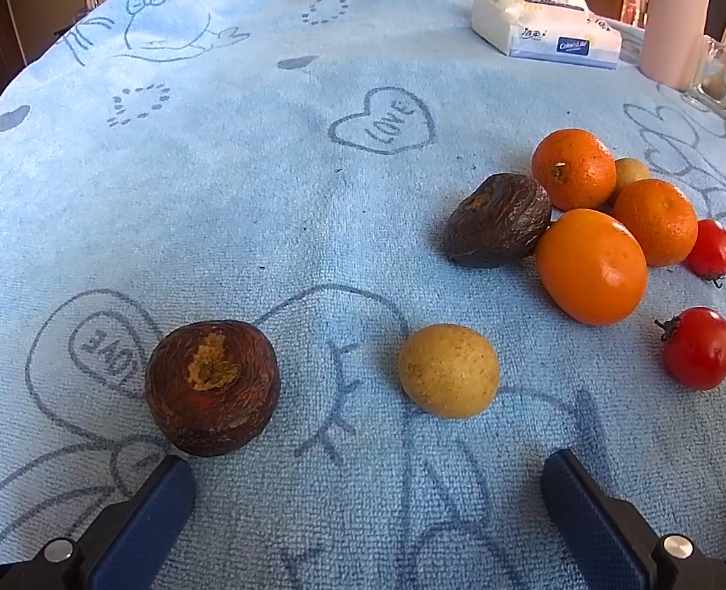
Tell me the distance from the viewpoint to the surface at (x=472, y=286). 14.8 centimetres
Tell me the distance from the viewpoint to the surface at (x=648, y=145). 22.4 centimetres
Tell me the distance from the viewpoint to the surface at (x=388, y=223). 17.0 centimetres
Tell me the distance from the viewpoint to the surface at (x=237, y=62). 31.0 centimetres
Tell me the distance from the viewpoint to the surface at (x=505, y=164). 20.1 centimetres
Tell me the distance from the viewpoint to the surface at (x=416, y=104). 24.2 centimetres
